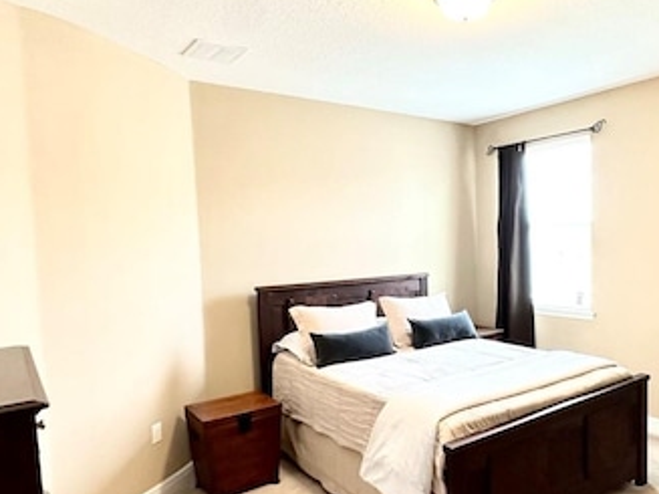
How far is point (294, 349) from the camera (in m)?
3.530
